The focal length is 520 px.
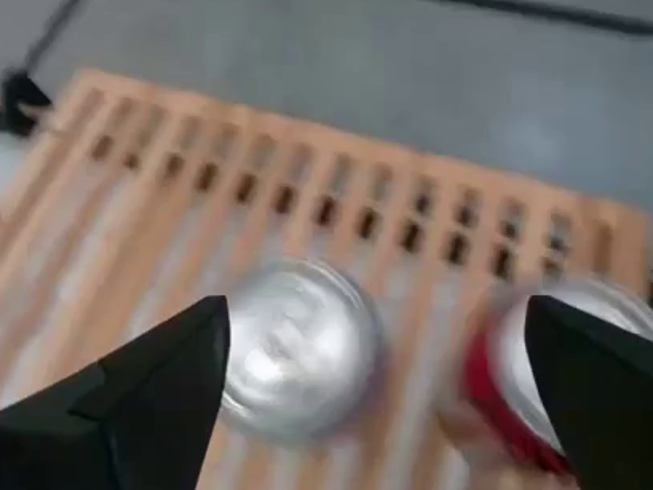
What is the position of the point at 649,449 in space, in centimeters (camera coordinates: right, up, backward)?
(4.3, -2.7, -6.8)

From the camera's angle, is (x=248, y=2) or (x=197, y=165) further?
(x=248, y=2)

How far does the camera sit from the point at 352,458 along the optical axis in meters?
0.263

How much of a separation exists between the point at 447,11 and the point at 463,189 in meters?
1.536

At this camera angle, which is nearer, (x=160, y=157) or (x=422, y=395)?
(x=422, y=395)

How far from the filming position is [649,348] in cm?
7.6

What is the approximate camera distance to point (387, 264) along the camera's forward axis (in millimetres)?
302

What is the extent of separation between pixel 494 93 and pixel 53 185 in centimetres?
140.5

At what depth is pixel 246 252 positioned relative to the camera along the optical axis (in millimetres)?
312

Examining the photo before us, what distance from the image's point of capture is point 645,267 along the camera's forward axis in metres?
0.284

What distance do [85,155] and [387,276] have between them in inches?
8.62

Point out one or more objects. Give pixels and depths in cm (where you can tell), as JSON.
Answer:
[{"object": "silver can", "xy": [299, 369], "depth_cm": 16.4}, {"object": "red can", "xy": [513, 369]}]

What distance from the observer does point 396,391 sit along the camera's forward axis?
273mm

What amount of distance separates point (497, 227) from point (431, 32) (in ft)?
4.862

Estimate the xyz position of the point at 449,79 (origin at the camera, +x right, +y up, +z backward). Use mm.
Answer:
(369, 498, -1539)

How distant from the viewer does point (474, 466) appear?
0.249 metres

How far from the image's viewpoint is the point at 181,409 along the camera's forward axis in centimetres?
8.1

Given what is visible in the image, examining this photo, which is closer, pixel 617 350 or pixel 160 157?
pixel 617 350
